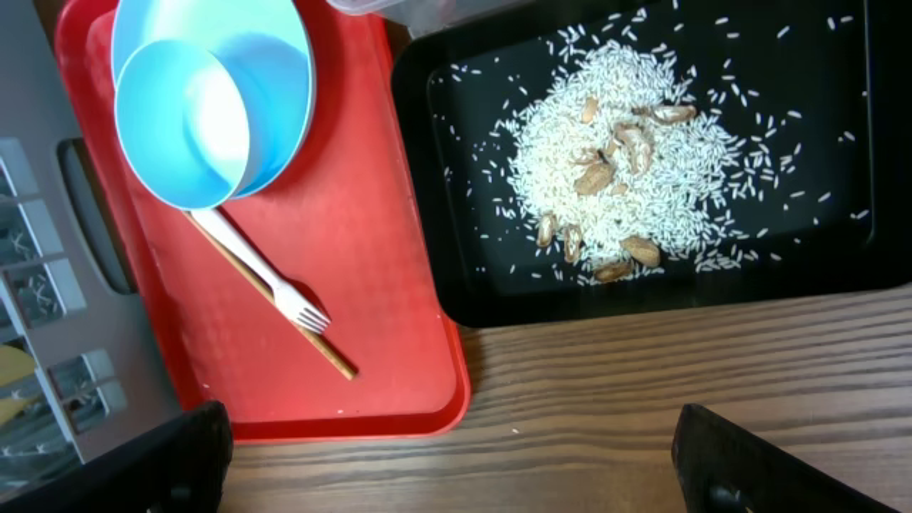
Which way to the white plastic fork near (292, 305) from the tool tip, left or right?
left
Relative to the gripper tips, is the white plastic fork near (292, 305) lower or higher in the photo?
higher
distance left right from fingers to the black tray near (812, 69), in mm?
right by 198
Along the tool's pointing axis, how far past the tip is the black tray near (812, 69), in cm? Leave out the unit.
20
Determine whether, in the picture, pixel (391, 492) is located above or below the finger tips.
below
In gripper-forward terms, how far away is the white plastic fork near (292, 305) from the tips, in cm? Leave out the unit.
26
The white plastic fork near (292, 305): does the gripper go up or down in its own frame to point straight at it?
down
